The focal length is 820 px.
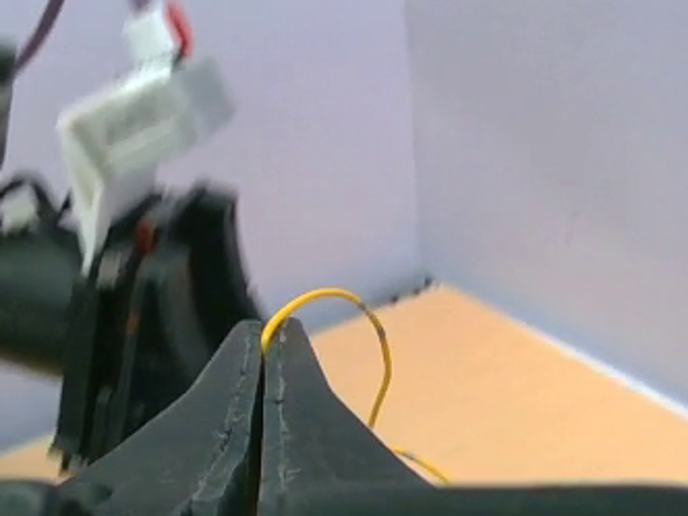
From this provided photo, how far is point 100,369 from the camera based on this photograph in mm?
274

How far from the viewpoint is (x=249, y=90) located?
2.453 feet

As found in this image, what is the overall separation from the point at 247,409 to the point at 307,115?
0.706 metres

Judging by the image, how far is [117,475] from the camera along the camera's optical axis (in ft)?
0.260

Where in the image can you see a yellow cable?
(384,345)

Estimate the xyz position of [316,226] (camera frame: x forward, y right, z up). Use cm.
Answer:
(83.3, -2.9, 3.2)

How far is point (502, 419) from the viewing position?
65.8 centimetres

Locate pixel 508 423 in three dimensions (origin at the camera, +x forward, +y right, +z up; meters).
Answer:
(0.652, 0.128, -0.129)

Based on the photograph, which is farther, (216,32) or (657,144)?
(216,32)

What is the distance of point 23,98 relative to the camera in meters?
0.641

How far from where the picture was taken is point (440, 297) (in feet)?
2.790

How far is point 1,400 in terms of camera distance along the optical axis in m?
0.707

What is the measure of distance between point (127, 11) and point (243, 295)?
420 millimetres

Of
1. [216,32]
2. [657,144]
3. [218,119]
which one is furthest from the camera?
[216,32]

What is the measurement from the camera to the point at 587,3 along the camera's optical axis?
60.8 cm

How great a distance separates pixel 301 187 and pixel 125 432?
547 millimetres

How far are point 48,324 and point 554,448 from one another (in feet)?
1.456

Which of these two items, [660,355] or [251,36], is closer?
[660,355]
